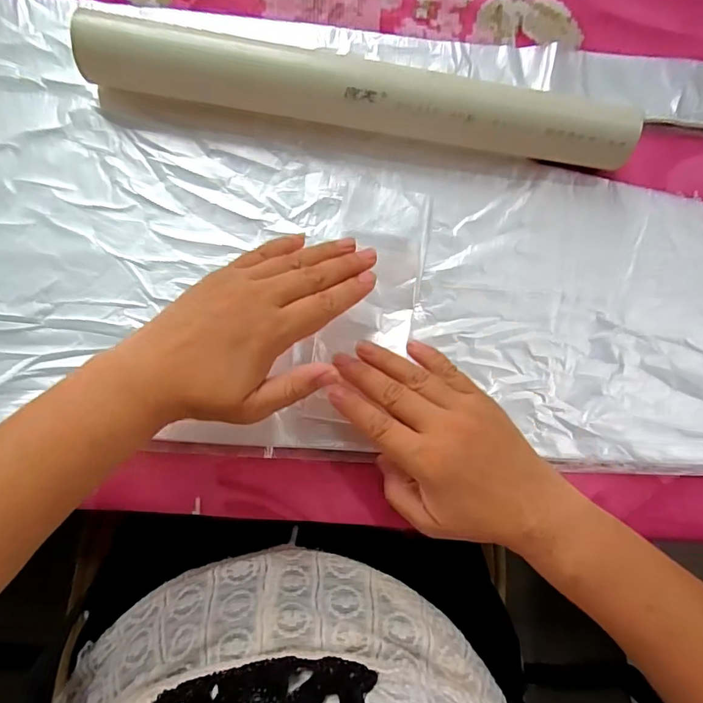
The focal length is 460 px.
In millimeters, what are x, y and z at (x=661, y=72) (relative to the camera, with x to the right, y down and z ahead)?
(224, -200, 351)

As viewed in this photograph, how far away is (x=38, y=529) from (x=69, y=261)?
17.3cm

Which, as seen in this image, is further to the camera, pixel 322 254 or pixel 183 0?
pixel 183 0

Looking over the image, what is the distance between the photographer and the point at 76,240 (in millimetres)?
309

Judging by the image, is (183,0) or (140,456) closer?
(140,456)

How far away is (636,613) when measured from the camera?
0.236 meters

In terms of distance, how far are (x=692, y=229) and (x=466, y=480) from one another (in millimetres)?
255

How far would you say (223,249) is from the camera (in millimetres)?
316

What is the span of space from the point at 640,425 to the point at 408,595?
0.202 meters

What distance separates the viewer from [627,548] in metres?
0.253

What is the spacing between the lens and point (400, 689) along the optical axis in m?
0.220

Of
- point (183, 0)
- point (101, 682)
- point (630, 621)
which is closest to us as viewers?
point (630, 621)

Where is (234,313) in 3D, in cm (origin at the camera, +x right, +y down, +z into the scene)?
(-6.0, -1.9, 23.9)

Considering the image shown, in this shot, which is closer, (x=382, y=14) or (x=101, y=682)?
(x=101, y=682)

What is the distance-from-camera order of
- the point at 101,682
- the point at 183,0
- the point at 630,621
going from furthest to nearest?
1. the point at 183,0
2. the point at 101,682
3. the point at 630,621

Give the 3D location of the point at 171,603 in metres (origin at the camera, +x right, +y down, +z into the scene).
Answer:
(-0.127, 0.179, 0.313)

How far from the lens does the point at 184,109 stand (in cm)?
32.4

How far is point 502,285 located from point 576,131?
105 mm

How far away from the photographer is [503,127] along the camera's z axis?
1.017 ft

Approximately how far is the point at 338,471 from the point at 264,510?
2.28 inches

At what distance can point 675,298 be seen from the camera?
1.094 ft

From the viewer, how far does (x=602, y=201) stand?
337 mm

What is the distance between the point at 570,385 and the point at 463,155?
0.179 metres
